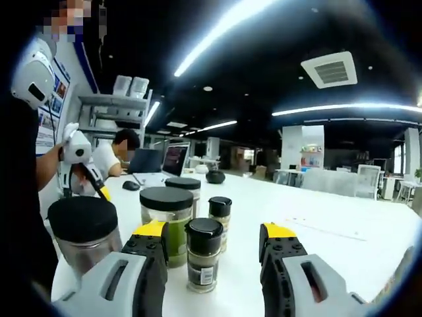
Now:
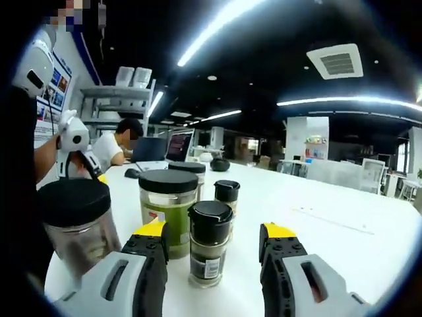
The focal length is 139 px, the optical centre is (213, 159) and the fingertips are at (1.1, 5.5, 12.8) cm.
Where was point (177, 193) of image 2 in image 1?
[175, 210]
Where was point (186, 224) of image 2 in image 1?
[183, 237]
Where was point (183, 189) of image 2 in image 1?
[179, 207]
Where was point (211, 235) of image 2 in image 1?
[205, 247]
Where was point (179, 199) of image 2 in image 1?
[177, 215]
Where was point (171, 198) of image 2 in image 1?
[169, 215]
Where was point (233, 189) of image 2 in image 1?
[225, 206]
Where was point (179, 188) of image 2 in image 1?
[176, 206]
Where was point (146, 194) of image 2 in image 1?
[146, 211]
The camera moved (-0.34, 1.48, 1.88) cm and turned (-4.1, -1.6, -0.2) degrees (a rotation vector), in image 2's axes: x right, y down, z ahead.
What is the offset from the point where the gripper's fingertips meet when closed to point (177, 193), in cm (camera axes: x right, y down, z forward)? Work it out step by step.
In image 1: (175, 210)
Lens distortion: small
Corrected for the turn = (175, 210) rotated by (4.1, 1.6, 0.2) degrees = (180, 199)
Disparity in y = 199 − 193 = 6 px, too small to triangulate
Depth ≈ 15.5 cm
Right of the camera ≈ -4.2 cm
Down from the camera ≈ 4.0 cm
Offset = (right, down, depth) − fingertips = (-4.2, 4.0, 15.5) − (1.1, 5.5, 12.8) = (-5.3, -1.5, 2.7) cm
Is that point where the fingertips would close? no
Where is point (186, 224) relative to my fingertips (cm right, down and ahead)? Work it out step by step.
In image 1: (183, 237)
Lens distortion: too large to triangulate
Depth ≈ 16.4 cm
Right of the camera ≈ -3.6 cm
Down from the camera ≈ 8.5 cm
Offset = (right, down, depth) − fingertips = (-3.6, 8.5, 16.4) − (1.1, 5.5, 12.8) = (-4.7, 3.0, 3.6) cm
Is that point where the fingertips would close? no
